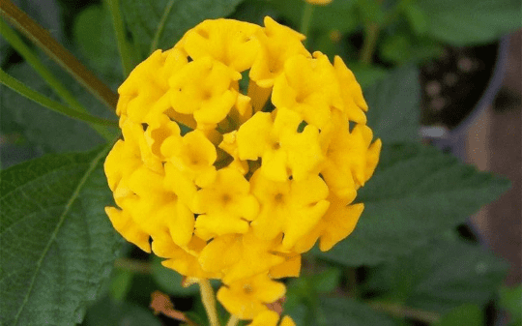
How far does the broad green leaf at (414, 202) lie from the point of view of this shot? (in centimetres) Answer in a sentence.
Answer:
Relative to the camera, the broad green leaf at (414, 202) sits at a depth of 17.9 cm.
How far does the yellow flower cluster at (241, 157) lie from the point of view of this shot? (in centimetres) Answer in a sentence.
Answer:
Relative to the camera, the yellow flower cluster at (241, 157) sits at a depth of 13.2 cm.
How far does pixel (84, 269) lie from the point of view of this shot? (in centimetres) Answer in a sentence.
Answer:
Relative to the camera, pixel (84, 269) sits at a depth of 14.8 cm.
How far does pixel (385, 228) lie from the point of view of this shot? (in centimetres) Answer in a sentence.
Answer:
Relative to the camera, pixel (385, 228) sits at a depth of 17.9 cm.
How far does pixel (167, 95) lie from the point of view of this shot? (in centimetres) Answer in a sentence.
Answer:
Relative to the camera, pixel (167, 95) sits at a depth of 13.4 cm.
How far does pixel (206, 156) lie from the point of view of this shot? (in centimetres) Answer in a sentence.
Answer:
Relative to the camera, pixel (206, 156) sits at a depth of 13.2 cm.
